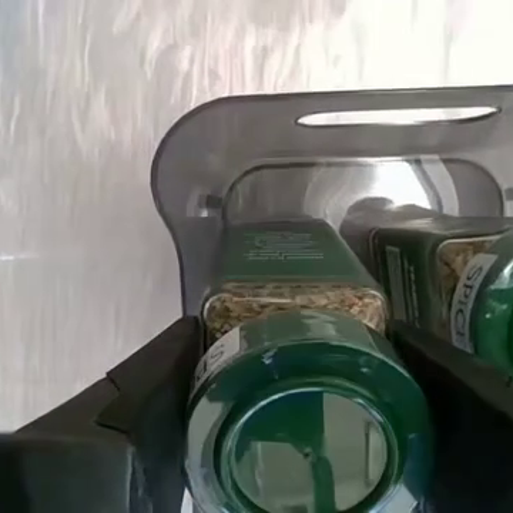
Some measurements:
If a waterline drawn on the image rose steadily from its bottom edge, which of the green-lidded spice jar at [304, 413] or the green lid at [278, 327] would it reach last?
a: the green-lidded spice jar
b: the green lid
b
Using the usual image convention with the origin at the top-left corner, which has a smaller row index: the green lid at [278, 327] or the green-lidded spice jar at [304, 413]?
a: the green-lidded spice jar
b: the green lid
b
